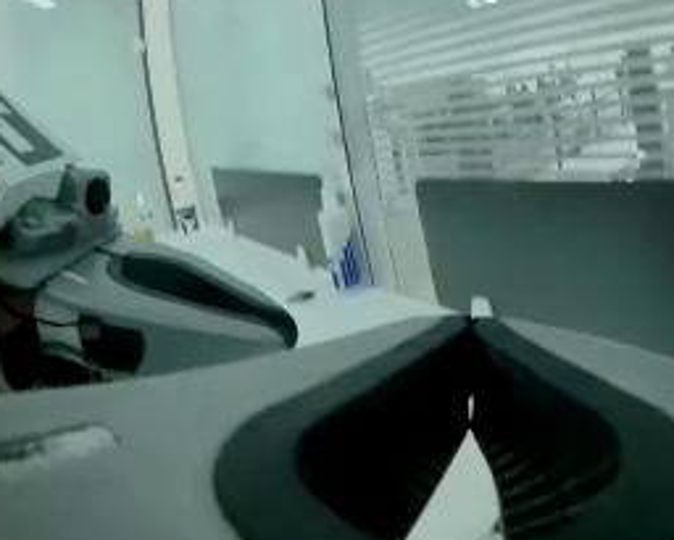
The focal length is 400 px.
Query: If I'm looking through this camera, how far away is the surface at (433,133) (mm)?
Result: roughly 589 mm
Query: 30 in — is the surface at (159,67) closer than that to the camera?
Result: no
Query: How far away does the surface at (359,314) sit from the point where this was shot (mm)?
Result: roughly 803 mm
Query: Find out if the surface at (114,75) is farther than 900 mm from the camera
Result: yes
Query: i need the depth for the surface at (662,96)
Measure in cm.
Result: roughly 30.1 cm
